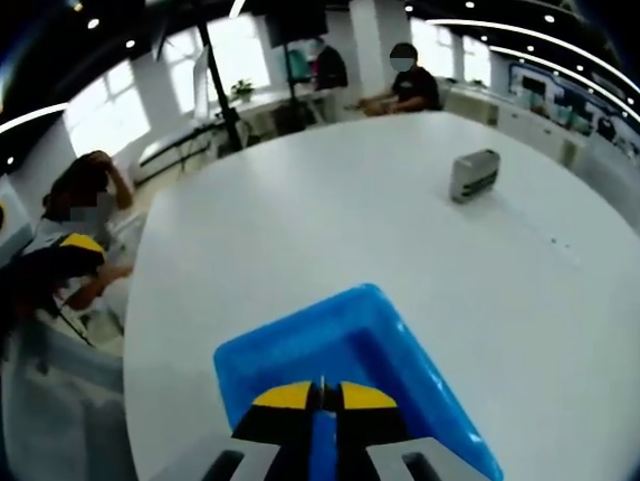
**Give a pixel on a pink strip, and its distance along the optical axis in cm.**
No pink strip in this image

